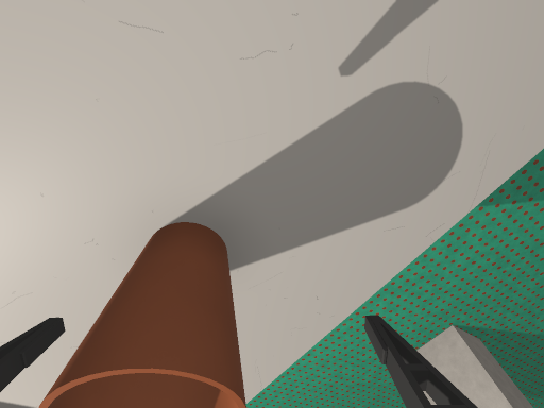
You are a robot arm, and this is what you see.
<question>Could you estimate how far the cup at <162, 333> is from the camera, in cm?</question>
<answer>about 11.9 cm</answer>
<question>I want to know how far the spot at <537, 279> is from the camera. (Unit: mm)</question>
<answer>about 1706 mm</answer>
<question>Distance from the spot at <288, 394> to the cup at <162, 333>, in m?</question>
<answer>about 2.415 m</answer>
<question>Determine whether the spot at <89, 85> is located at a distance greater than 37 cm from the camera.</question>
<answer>no</answer>
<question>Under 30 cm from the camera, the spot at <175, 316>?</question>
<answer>yes</answer>
